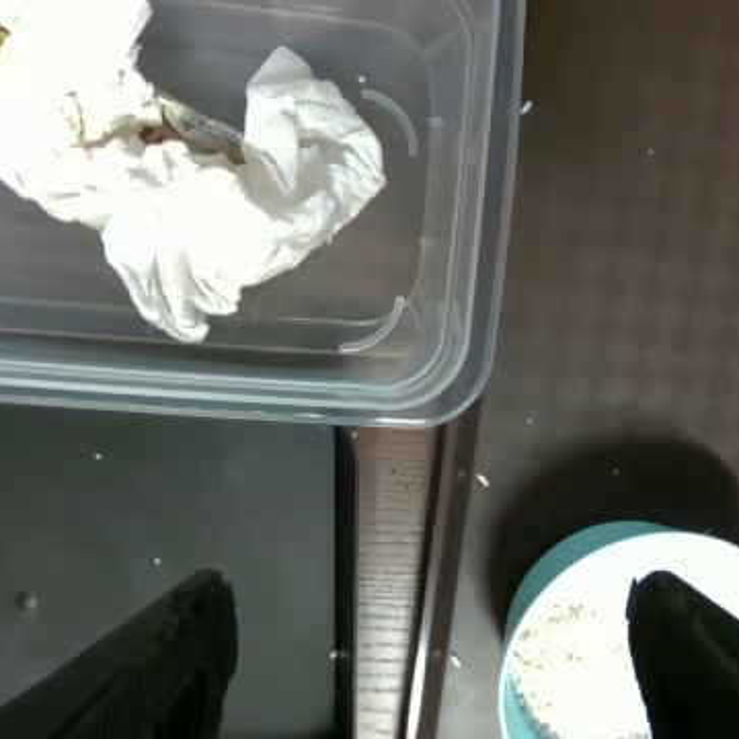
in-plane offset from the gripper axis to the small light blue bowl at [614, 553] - right: 67 millimeters, then down: 92 millimeters
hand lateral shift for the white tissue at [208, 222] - left: 65 millimeters
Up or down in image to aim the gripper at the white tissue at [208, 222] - up
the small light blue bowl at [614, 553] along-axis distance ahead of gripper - 116 millimeters
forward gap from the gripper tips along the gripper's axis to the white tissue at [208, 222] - 125 millimeters
